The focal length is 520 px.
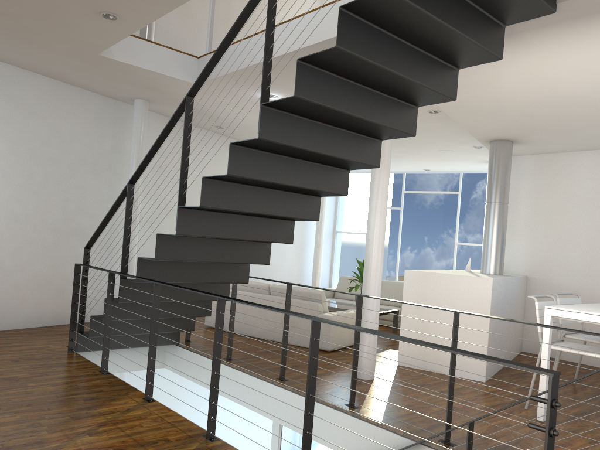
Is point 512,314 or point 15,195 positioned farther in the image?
point 512,314

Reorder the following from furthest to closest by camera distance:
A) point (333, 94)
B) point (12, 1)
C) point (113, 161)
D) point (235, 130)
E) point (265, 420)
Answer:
1. point (265, 420)
2. point (235, 130)
3. point (113, 161)
4. point (12, 1)
5. point (333, 94)

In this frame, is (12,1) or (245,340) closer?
(12,1)

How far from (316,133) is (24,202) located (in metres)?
3.38

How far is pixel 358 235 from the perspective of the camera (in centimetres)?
976

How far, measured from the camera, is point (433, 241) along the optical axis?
354 inches

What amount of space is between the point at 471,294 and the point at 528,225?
199cm

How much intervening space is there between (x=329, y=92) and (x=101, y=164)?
12.4 feet

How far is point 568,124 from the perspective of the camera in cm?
445

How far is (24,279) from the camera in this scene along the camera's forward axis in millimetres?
4892

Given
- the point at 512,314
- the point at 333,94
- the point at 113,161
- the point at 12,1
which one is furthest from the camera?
the point at 113,161

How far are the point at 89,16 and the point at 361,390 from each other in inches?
124

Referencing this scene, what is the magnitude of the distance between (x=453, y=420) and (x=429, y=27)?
7.35ft

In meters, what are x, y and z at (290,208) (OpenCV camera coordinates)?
(-0.06, -0.19, 3.32)

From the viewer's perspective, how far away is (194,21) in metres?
6.55

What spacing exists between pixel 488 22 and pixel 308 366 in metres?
1.81

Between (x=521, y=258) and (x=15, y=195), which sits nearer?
(x=15, y=195)

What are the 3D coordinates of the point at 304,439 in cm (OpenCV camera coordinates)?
(2, 80, 207)

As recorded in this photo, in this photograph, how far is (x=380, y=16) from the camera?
7.26 ft

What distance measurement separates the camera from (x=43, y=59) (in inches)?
175

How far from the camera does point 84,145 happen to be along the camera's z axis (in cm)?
534

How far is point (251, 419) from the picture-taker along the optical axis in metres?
7.97

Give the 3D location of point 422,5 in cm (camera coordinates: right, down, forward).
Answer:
(50, -95, 213)
